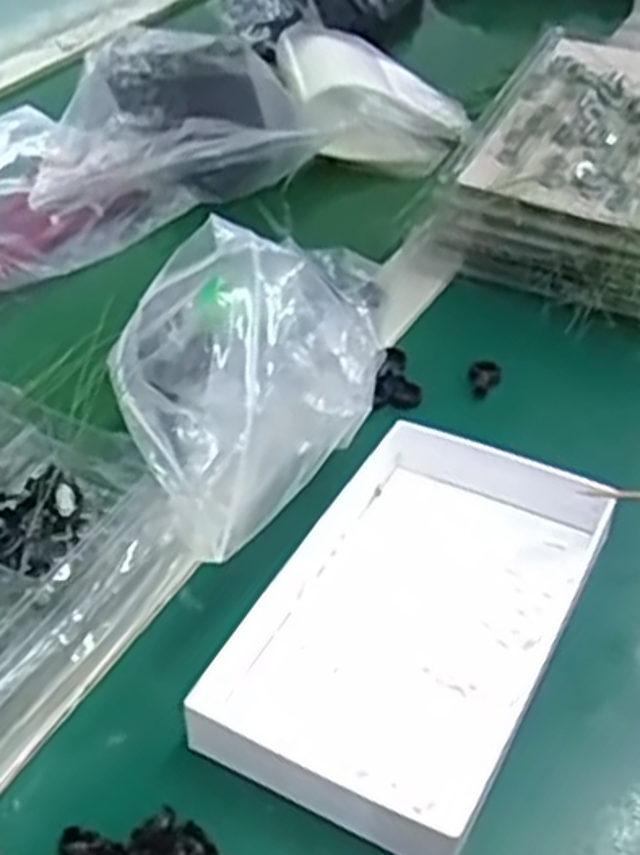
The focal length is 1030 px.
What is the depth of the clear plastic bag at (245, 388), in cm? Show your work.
Edge pixels: (372, 265), (161, 488)
Actual size ≈ 12.0 cm
Apparent size = √((372 - 161)² + (488 - 265)²) = 307 px
Distance = focal length × actual size / apparent size = 1030 × 12.0 / 307 = 40.3 cm
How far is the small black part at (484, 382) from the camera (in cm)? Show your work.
Edge pixels: (481, 359), (481, 400)
Actual size ≈ 2.0 cm
Apparent size = 400 - 359 = 41 px
Distance = focal length × actual size / apparent size = 1030 × 2.0 / 41 = 50.2 cm
